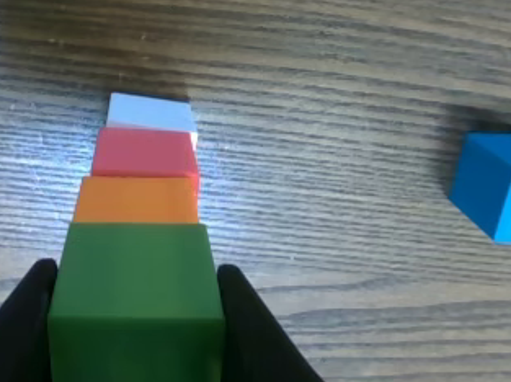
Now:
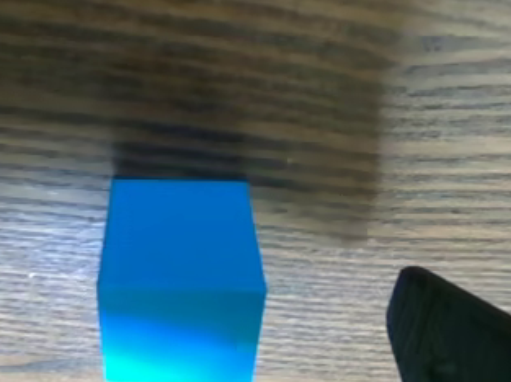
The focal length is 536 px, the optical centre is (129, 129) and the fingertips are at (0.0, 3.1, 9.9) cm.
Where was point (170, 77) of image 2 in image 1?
out of view
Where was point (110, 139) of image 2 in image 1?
[473, 106]
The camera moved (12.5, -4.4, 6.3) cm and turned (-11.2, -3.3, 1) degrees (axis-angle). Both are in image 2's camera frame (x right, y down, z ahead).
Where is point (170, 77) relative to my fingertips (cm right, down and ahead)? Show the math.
In image 1: out of view, so can't triangulate
Estimated depth ≈ 9.1 cm
Right of the camera = (x - centre x) * depth / focal length = (170 - 129) * 9.1 / 536 = 0.7 cm
Down from the camera = (y - centre y) * depth / focal length = (77 - 129) * 9.1 / 536 = -0.9 cm
From the fingertips = (right, down, depth) - fingertips = (0.7, -0.9, 9.1) - (0.0, 3.1, 9.9) = (0.7, -4.0, -0.8) cm
Would the fingertips close on that exact spot? no
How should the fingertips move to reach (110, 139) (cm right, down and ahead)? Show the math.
In image 1: (473, 106)
Lens distortion: small
With the camera's turn undone = (473, 106) rotated by (11.2, 3.3, -1) degrees = (528, -11)
Shift in x = 528 - 110 = 418 px
Pixels from centre = 528 - 129 = 399 px
Depth = (focal length * move right - pixels from centre * move ahead) / shift = (536 * 12.5 - 399 * 6.3) / 418 = (6700 - 2513.7) / 418 = 4186.3 / 418 = 10.0 cm
Right of the camera = (x - centre x) * depth / focal length = (110 - 129) * 10.0 / 536 = -0.4 cm
Down from the camera = (y - centre y) * depth / focal length = (139 - 129) * 10.0 / 536 = 0.2 cm
From the fingertips = (right, down, depth) - fingertips = (-0.4, 0.2, 10.0) - (0.0, 3.1, 9.9) = (-0.4, -2.9, 0.1) cm
Would the fingertips close on that exact spot? no
